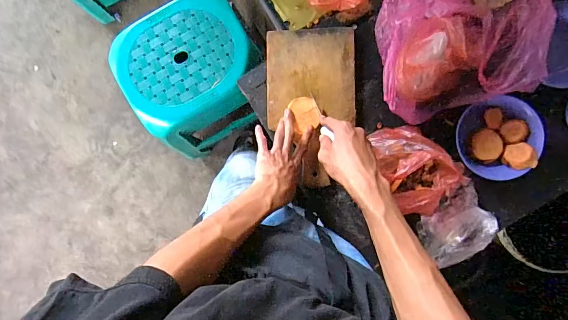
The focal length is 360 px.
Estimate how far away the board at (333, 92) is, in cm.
68.6
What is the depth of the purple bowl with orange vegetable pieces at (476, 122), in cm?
64.0
